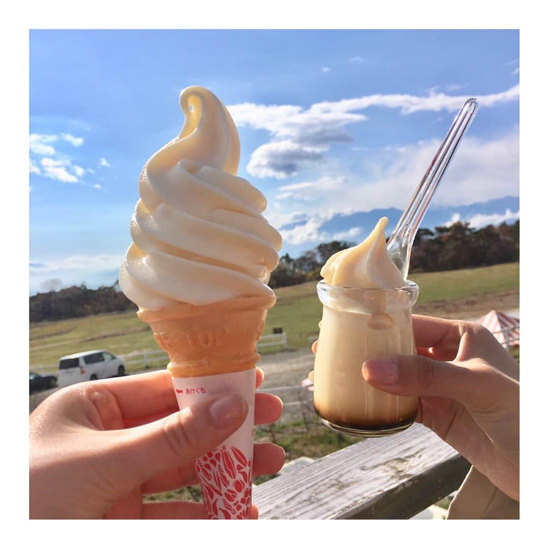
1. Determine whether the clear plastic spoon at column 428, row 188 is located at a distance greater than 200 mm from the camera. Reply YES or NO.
YES
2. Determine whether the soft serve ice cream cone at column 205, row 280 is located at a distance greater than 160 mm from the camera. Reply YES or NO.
YES
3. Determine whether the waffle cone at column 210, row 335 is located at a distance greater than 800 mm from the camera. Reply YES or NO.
NO
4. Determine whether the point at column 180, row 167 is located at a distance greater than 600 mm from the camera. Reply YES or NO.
NO
